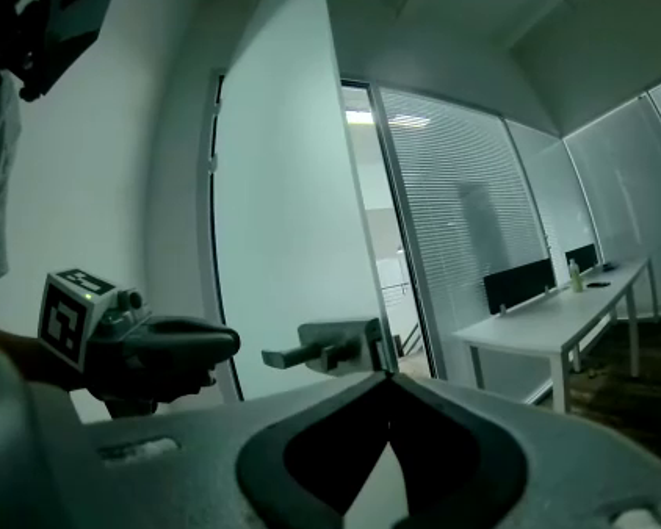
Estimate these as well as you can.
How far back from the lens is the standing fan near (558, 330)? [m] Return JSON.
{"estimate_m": null}
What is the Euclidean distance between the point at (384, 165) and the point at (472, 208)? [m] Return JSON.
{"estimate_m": 0.604}
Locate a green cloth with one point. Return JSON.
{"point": null}
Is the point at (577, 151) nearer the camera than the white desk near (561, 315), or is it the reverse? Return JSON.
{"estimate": "white desk near (561, 315)"}
